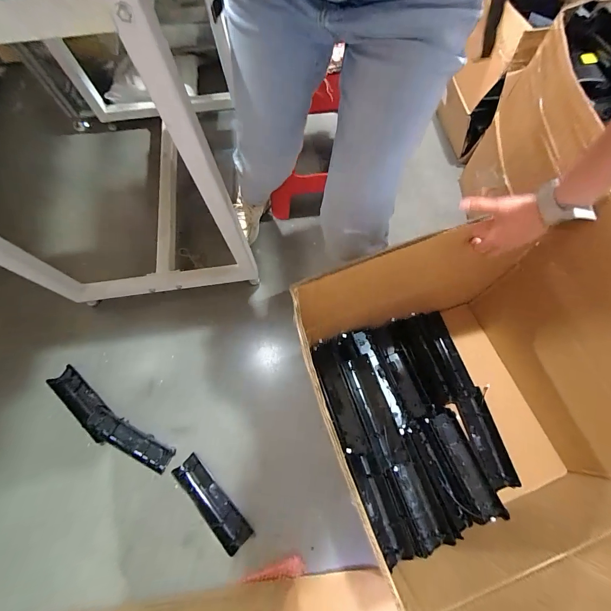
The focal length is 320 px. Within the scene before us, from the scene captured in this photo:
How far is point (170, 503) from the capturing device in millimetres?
845

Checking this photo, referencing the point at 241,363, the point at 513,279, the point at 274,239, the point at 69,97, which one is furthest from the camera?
the point at 69,97

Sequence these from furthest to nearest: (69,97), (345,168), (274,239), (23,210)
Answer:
(23,210) → (69,97) → (274,239) → (345,168)

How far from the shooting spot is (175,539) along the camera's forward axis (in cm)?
80.5

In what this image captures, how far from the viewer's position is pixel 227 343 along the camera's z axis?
1.00m

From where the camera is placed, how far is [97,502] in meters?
0.94

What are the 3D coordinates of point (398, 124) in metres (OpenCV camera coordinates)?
(0.131, -0.255, 0.436)

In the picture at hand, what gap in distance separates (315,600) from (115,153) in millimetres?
1665

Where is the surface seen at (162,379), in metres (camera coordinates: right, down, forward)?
(-0.422, 0.219, 0.960)

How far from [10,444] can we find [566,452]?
5.363 feet

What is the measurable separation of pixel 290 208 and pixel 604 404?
975mm

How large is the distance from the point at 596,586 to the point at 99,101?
5.858 feet

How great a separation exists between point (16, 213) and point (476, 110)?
1797 millimetres

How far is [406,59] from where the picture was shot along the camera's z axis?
1.298 ft

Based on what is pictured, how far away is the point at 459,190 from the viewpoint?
1.19m

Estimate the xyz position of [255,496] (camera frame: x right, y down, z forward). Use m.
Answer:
(-0.128, 0.499, 0.849)

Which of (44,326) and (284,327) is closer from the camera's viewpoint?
(284,327)

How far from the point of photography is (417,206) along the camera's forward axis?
4.026ft

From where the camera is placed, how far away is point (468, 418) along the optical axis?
0.87 meters

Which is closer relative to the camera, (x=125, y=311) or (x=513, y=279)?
(x=513, y=279)

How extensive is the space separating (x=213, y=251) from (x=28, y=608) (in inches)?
40.06

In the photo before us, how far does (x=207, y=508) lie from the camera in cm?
81.8

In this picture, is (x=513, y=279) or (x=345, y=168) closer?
(x=345, y=168)
